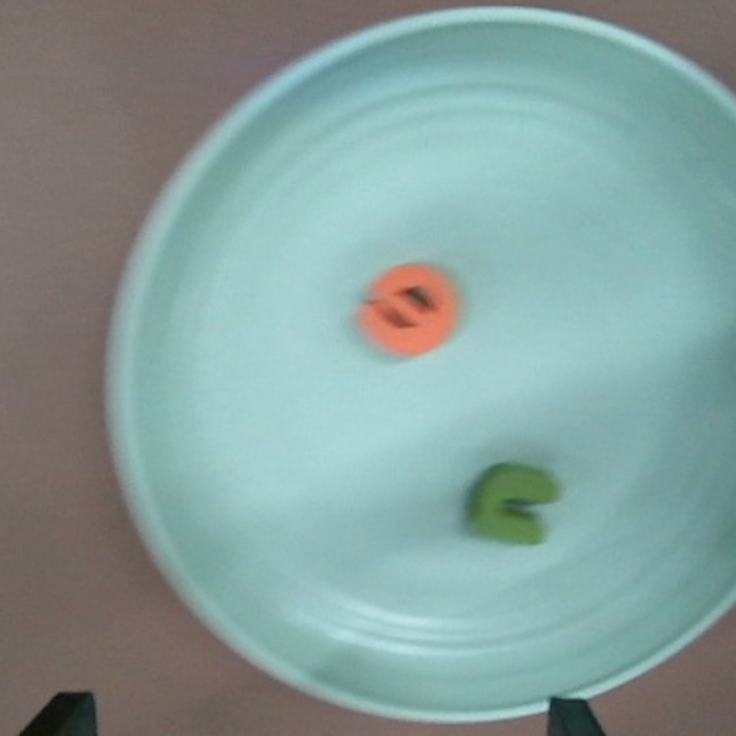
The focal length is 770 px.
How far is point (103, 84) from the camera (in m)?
0.203
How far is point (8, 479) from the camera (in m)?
0.235
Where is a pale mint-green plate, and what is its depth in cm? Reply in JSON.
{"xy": [622, 226], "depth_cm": 21.4}
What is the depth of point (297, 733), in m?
0.268
